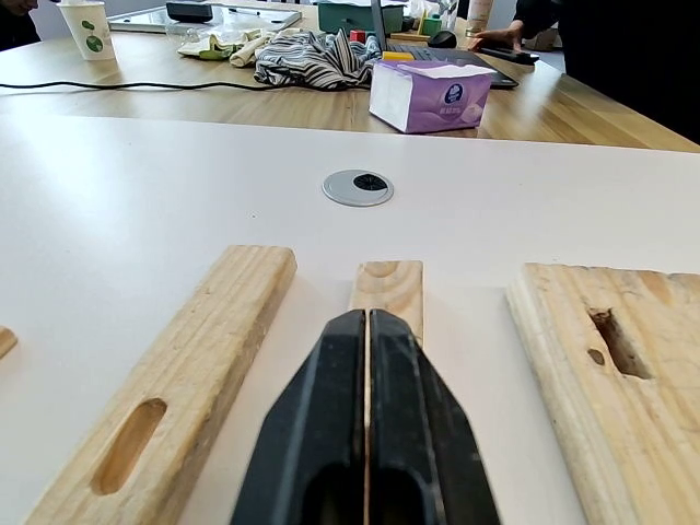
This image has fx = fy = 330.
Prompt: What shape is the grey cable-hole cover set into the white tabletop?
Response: Round

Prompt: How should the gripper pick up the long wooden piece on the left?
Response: Grip it across its narrow width

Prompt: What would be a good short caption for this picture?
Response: Gripper facing wooden parts on a white table

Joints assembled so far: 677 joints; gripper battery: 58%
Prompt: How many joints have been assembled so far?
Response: 677 joints

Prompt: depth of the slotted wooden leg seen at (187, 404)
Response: 118mm

